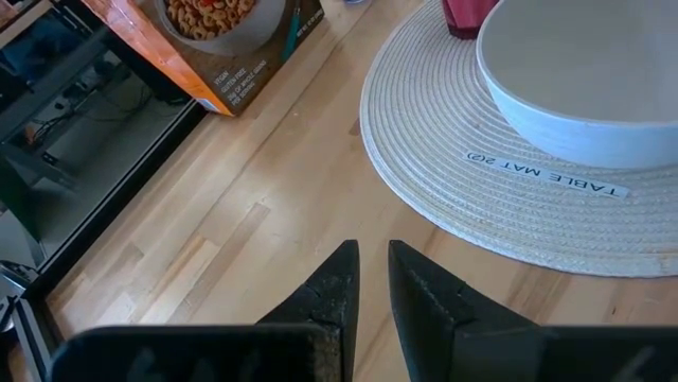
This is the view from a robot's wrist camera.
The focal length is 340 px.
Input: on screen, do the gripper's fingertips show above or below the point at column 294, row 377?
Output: above
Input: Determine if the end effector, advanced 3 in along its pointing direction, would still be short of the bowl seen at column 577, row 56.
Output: yes
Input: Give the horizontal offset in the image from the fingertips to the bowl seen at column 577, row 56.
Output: 15.3 cm right
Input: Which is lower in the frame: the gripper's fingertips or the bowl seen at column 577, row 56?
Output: the gripper's fingertips
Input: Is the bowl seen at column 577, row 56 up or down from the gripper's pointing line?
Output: up
